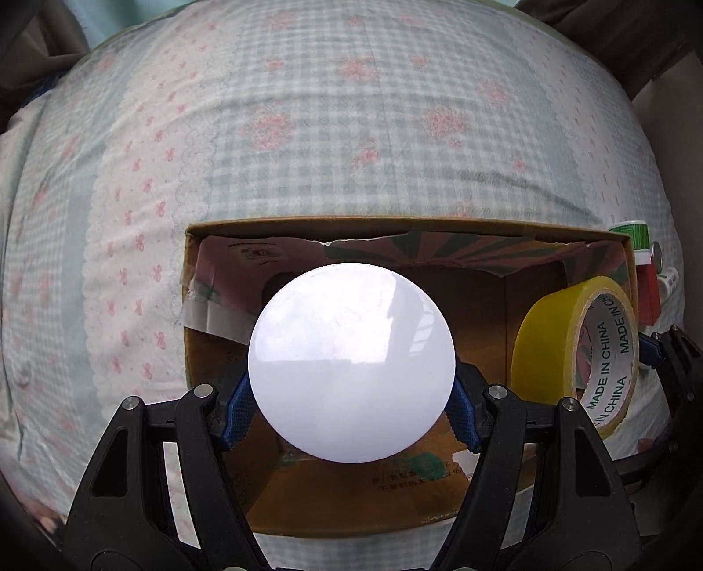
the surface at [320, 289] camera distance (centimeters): 8.5
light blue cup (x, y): light blue cup not found
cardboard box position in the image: [413, 477]
